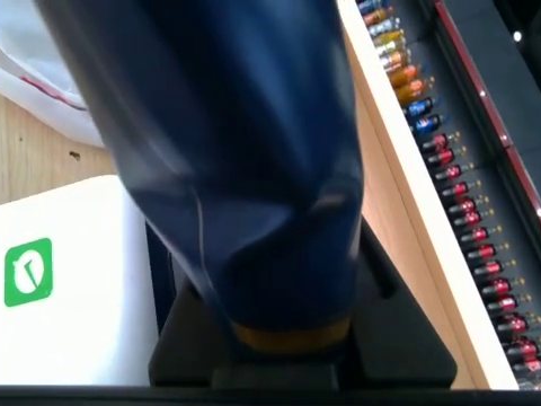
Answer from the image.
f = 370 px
What's the camera depth reading for the surface at (56, 143) (millimetres)? Answer in JSON.
Answer:
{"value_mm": 169}
Seen from the camera, which is farther off, the surface at (18, 65) or the surface at (68, 128)? Answer in JSON.
Answer:
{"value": "surface at (68, 128)"}
Find the real distance, not the image one, between the surface at (68, 128) and the surface at (56, 143). Report lengths in millimetres. Answer in JSON.
Answer:
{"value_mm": 9}
Length of the straight line joining the surface at (37, 113) and the surface at (18, 65) (millimetres)? Answer in JSON.
Answer:
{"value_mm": 21}
Where along the depth axis is the surface at (68, 152), counting from the camera (millimetres)? Answer in JSON.
Answer:
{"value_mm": 173}
Which of the surface at (37, 113) or the surface at (468, 328) is the shorter distance from the camera? Answer in JSON.
Answer:
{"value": "surface at (37, 113)"}
Can you estimate how far the surface at (69, 350) is from the surface at (68, 152) (millimetres)? Answer in JSON.
Answer:
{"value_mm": 102}
